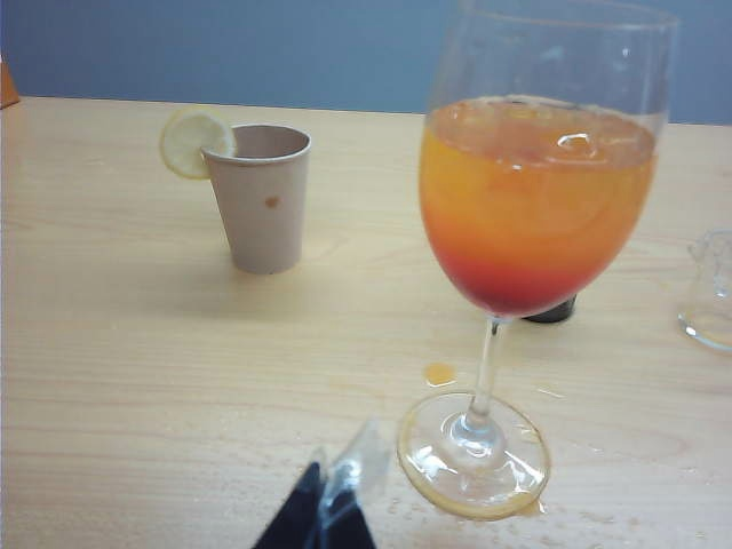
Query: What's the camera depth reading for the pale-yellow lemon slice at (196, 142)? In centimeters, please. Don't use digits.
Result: Thirty-four centimetres.
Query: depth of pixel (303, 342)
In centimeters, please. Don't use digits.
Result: Thirty-three centimetres.
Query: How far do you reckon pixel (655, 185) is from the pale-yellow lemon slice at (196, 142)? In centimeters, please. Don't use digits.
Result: Forty-seven centimetres.
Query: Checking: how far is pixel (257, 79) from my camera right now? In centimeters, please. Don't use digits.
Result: Seventy-four centimetres.
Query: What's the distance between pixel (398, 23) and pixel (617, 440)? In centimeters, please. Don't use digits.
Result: Sixty-one centimetres.
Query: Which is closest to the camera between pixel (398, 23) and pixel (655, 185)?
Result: Pixel (655, 185).
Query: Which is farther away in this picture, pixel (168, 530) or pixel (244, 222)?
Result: Pixel (244, 222).
